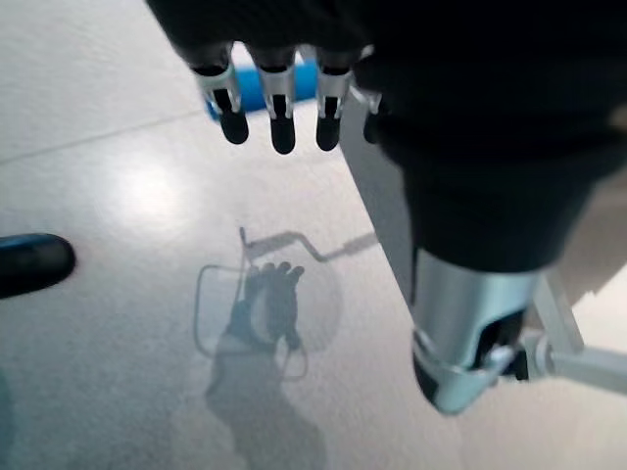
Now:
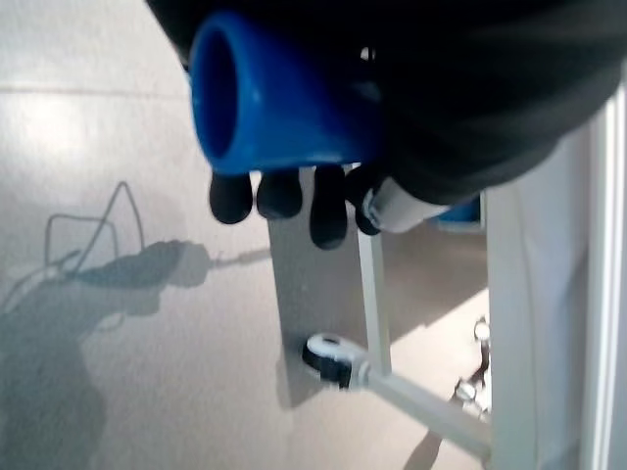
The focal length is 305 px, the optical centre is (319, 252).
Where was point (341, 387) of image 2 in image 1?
[519, 379]
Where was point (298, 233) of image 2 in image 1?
[402, 208]
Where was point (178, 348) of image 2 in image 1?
[310, 359]
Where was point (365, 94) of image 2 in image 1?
moved
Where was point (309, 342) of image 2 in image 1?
hidden
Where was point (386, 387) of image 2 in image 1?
[582, 366]
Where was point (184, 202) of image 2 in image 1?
[278, 203]
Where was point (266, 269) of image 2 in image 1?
[378, 256]
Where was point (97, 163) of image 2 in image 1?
[192, 184]
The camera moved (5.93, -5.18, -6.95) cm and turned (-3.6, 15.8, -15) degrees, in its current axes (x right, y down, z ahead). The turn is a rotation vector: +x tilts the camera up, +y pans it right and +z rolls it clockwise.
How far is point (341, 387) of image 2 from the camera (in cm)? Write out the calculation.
Match in image 1: (519, 379)
Lens distortion: small
Without the rotation = (519, 379) rotated by (3.6, -15.8, 15) degrees = (382, 375)
Disparity in x = 382 - 341 = 41 px
Pixels from centre = 382 - 319 = 63 px
Depth = (focal length * move right - pixels from centre * move ahead) / disparity = (305 * 5.93 - 63 * (-6.95)) / 41 = (1808.65 - (-437.85)) / 41 = 2246.5 / 41 = 54.8 cm
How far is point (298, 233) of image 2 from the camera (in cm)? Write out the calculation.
Match in image 1: (402, 208)
Lens distortion: small
Without the rotation = (402, 208) rotated by (3.6, -15.8, 15) degrees = (328, 202)
Disparity in y = 202 - 233 = -31 px
Pixels from centre = 202 - 252 = -50 px
Depth = (focal length * move down - pixels from centre * move ahead) / disparity = (305 * (-5.18) - (-50) * (-6.95)) / (-31) = (-1579.9 - 347.5) / (-31) = -1927.4 / (-31) = 62.2 cm
